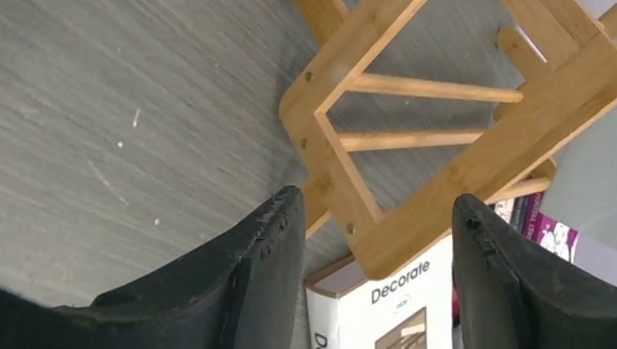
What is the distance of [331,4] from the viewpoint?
1.163ft

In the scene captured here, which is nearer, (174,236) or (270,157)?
(174,236)

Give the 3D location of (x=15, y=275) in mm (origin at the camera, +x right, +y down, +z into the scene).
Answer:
(-149, 51, 304)

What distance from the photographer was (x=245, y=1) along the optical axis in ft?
1.198

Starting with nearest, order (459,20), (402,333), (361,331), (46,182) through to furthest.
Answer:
(46,182) < (361,331) < (402,333) < (459,20)

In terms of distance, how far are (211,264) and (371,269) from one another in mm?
258

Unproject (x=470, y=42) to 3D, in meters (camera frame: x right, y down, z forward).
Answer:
(0.183, -0.149, 0.579)

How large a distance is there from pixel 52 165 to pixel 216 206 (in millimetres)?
110

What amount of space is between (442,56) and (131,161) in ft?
1.122

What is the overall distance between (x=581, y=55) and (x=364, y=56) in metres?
0.139

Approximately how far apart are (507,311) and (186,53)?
302mm

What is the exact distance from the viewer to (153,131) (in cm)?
33.9

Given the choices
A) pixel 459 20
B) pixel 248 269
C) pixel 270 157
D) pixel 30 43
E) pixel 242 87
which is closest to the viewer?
pixel 248 269

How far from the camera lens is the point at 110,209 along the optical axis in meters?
0.331

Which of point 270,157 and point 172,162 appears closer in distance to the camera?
point 172,162

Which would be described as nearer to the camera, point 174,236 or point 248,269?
point 248,269

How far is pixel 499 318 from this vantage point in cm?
8.2

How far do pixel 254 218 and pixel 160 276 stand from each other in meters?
0.034

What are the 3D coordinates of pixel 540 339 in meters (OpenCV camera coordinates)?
(0.027, 0.020, 0.061)

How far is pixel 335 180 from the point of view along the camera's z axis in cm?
36.0

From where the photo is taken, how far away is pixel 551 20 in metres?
0.242

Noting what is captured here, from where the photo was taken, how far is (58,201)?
310 millimetres

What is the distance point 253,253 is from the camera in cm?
9.7
